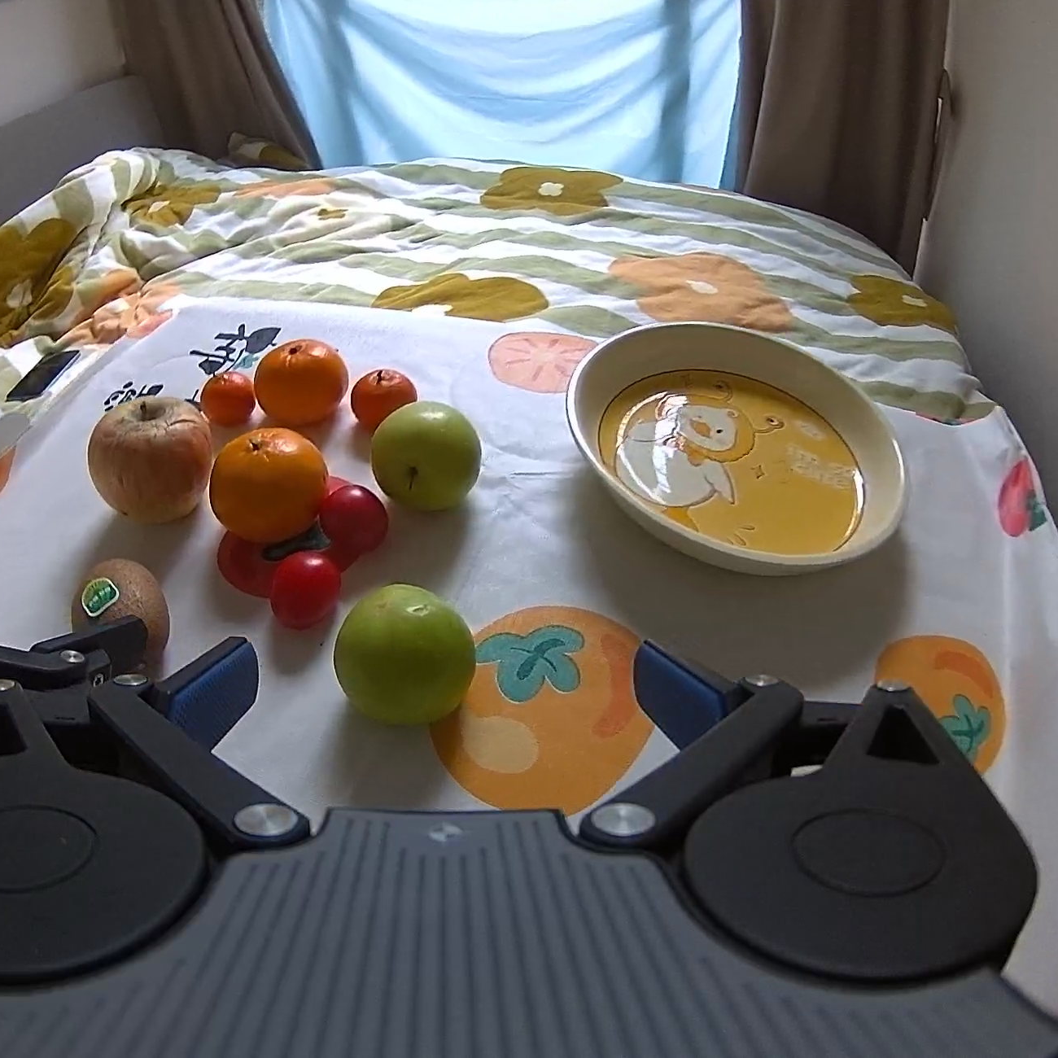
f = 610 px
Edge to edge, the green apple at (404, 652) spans 52mm.
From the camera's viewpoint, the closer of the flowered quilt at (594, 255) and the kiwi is the kiwi.
